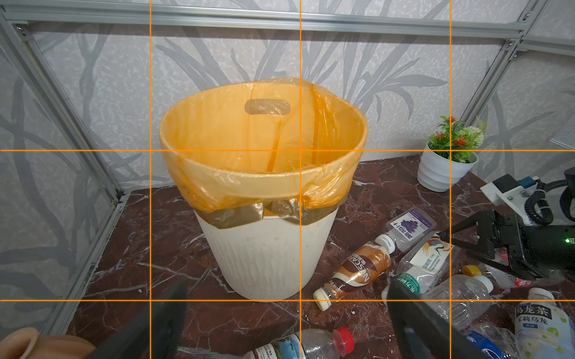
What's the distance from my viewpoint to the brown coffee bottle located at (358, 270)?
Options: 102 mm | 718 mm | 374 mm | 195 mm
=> 374 mm
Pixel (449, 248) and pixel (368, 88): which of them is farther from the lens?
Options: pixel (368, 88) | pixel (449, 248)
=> pixel (368, 88)
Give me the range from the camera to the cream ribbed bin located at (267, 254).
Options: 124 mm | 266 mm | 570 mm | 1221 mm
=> 266 mm
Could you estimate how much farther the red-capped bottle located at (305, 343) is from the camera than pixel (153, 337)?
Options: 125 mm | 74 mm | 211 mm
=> 211 mm
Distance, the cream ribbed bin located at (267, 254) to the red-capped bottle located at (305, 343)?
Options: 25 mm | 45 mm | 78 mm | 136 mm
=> 136 mm
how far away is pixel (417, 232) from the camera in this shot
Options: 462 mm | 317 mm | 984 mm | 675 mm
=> 462 mm
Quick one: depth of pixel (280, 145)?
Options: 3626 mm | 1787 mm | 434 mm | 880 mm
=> 434 mm
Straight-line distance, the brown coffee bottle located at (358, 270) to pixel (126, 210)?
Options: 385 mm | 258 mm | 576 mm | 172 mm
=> 576 mm
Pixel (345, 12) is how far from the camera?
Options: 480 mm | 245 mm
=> 480 mm
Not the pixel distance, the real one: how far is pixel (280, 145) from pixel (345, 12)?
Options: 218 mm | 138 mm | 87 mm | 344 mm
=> 344 mm
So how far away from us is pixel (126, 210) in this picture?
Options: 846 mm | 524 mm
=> 524 mm
